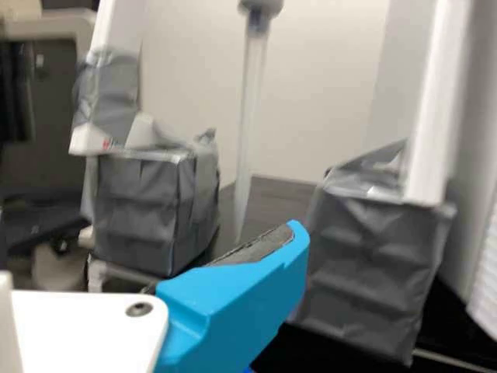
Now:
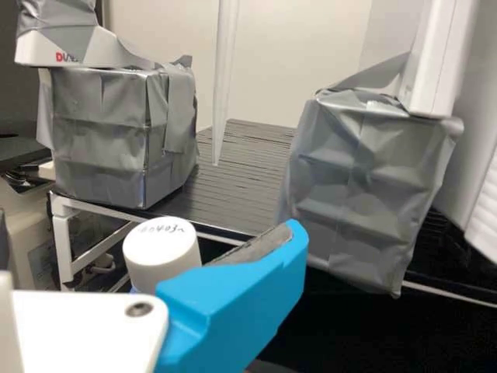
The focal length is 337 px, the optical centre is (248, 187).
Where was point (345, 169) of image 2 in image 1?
[353, 246]
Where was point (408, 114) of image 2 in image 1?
[403, 202]
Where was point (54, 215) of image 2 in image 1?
[90, 282]
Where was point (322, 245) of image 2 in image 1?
[337, 315]
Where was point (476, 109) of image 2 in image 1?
[469, 192]
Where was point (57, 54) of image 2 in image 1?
[105, 141]
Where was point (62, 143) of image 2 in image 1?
[103, 216]
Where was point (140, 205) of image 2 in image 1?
[169, 272]
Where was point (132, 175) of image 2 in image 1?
[162, 244]
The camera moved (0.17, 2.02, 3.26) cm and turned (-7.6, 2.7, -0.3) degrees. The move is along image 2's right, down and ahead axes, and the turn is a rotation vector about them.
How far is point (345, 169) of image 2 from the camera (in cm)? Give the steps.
In image 1: (353, 246)
Lens distortion: small
Without the rotation = (353, 246) rotated by (7.6, -2.7, 0.3) degrees = (334, 201)
Parallax in y = 201 - 169 = 32 px
Pixels from centre = 201 - 187 = 14 px
Depth = (focal length * move down - pixels from centre * move ahead) / parallax = (337 * 2.02 - 14 * 3.26) / 32 = (680.74 - 45.64) / 32 = 635.1 / 32 = 19.8 cm
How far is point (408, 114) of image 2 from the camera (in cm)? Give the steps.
In image 1: (403, 202)
Lens distortion: small
Without the rotation = (403, 202) rotated by (7.6, -2.7, 0.3) degrees = (385, 158)
Parallax in y = 158 - 114 = 44 px
Pixels from centre = 158 - 187 = -29 px
Depth = (focal length * move down - pixels from centre * move ahead) / parallax = (337 * 2.02 - (-29) * 3.26) / 44 = (680.74 - (-94.54)) / 44 = 775.28 / 44 = 17.6 cm
